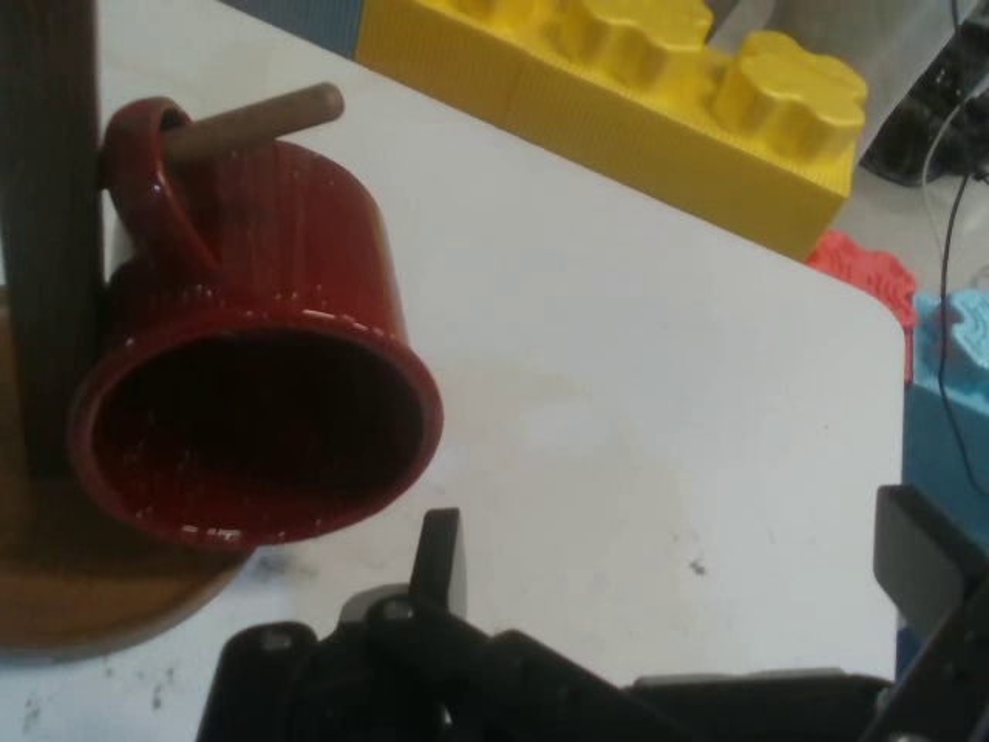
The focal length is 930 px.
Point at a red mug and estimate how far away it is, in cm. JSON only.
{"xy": [258, 405], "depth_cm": 33.2}
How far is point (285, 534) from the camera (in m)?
0.292
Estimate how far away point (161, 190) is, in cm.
23.3
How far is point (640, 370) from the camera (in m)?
0.448
